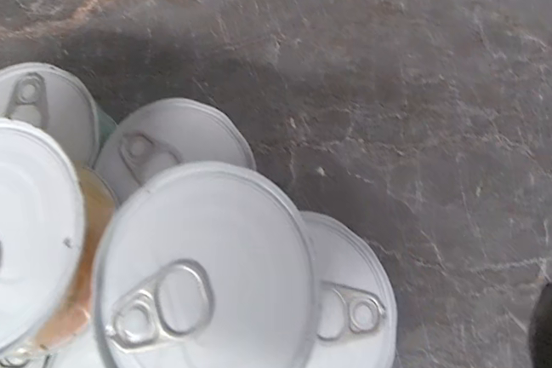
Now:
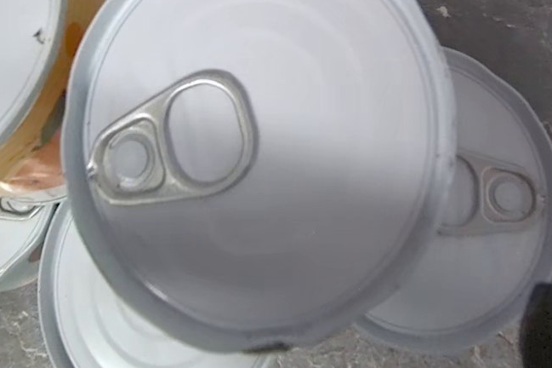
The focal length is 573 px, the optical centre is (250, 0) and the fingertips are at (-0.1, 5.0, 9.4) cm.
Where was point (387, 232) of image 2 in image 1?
[288, 351]
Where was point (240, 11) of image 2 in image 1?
[198, 220]
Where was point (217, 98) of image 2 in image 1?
[187, 277]
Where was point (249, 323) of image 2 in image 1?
out of view
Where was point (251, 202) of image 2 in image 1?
[209, 340]
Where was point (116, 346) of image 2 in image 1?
out of view
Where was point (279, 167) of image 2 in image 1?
[226, 317]
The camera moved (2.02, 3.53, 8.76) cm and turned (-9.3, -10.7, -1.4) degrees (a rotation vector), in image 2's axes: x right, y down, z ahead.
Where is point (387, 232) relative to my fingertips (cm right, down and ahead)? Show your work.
Match in image 1: (288, 351)
Lens distortion: small, but non-square pixels can throw off triangulation
Depth ≈ 9.8 cm
Right of the camera ≈ 2.3 cm
Down from the camera ≈ 3.7 cm
From the fingertips = (right, down, depth) - fingertips = (2.3, 3.7, 9.8) - (-0.1, 5.0, 9.4) = (2.4, -1.3, 0.4) cm
If I closed now, would that point be between the fingertips? maybe
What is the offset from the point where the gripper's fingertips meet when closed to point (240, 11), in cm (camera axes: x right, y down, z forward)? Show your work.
Match in image 1: (198, 220)
Lens distortion: small, but non-square pixels can throw off triangulation
Depth ≈ 11.3 cm
Right of the camera = (x - centre x) · depth / focal length = (240 - 250) · 11.3 / 573 = -0.2 cm
Down from the camera = (y - centre y) · depth / focal length = (11 - 0) · 11.3 / 573 = 0.2 cm
From the fingertips = (right, down, depth) - fingertips = (-0.2, 0.2, 11.3) - (-0.1, 5.0, 9.4) = (-0.1, -4.8, 1.9) cm
If I closed now, would that point be between the fingertips? no
